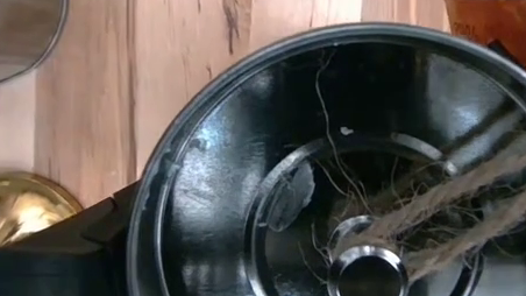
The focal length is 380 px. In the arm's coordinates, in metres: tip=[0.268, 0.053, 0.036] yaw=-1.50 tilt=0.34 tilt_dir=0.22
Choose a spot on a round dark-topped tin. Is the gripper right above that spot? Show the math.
Round dark-topped tin: pixel (369, 180)
Going straight down, the gripper lands at: (354, 161)
Offset right in the picture ≈ 0.001 m
Offset up in the picture ≈ 0.004 m
Picture right, in the arm's axes = (cos(yaw), sin(yaw)) = (cos(-1.50), sin(-1.50)) = (0.071, -0.997)
Picture up, in the arm's axes = (-sin(yaw), cos(yaw)) = (0.997, 0.071)
Move = offset right × picture right + offset up × picture up = 0.001 × (0.071, -0.997) + 0.004 × (0.997, 0.071) = (0.004, -0.001) m
Goal = tip + move = (0.268, 0.053) + (0.004, -0.001) = (0.272, 0.052) m
Distance to move = √(0.004² + (-0.001)²) = 0.004 m
Lined up (within 0.02 m)? 0.004 < 0.02, so yes
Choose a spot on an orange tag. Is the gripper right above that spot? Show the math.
Orange tag: pixel (520, 32)
Going straight down, the gripper lands at: (354, 161)
Offset right in the picture ≈ 0.034 m
Offset up in the picture ≈ 0.034 m
Picture right, in the arm's axes = (cos(yaw), sin(yaw)) = (cos(-1.50), sin(-1.50)) = (0.071, -0.997)
Picture up, in the arm's axes = (-sin(yaw), cos(yaw)) = (0.997, 0.071)
Move = offset right × picture right + offset up × picture up = 0.034 × (0.071, -0.997) + 0.034 × (0.997, 0.071) = (0.036, -0.031) m
Goal = tip + move = (0.268, 0.053) + (0.036, -0.031) = (0.304, 0.022) m
Distance to move = √(0.036² + (-0.031)²) = 0.048 m
Lined up (within 0.02 m)? 0.048 ≥ 0.02, so no
